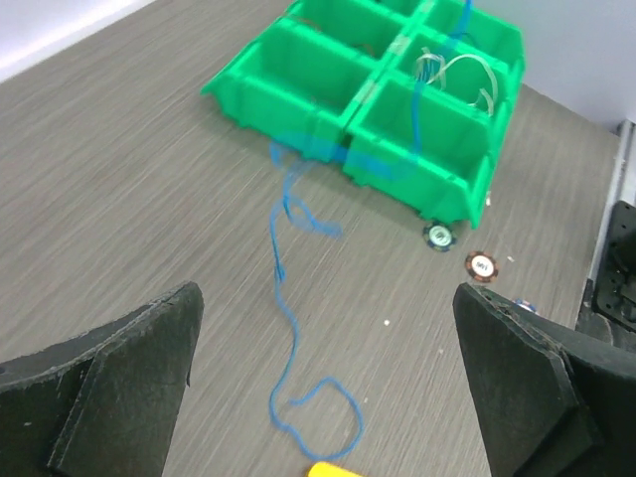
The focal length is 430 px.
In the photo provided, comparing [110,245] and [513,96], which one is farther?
[513,96]

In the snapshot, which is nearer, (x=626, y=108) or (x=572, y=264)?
(x=572, y=264)

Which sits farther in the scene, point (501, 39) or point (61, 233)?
point (501, 39)

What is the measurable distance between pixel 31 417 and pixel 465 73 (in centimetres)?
63.9

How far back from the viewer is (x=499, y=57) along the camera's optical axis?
67.0 centimetres

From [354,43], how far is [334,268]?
1.212ft

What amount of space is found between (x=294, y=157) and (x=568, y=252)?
36.8 centimetres

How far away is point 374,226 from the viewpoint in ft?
1.63

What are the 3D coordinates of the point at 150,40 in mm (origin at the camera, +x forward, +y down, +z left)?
(593, -269, 226)

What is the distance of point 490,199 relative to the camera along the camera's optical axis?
1.810ft

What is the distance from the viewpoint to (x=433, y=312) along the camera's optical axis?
1.480ft

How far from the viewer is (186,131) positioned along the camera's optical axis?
20.50 inches

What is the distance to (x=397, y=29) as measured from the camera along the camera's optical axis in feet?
1.94

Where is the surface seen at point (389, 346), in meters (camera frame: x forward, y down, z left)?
(0.424, 0.107, -0.071)

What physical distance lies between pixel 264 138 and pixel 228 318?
0.774ft

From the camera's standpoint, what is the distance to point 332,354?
411 mm

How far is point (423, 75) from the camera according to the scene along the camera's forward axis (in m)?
0.59
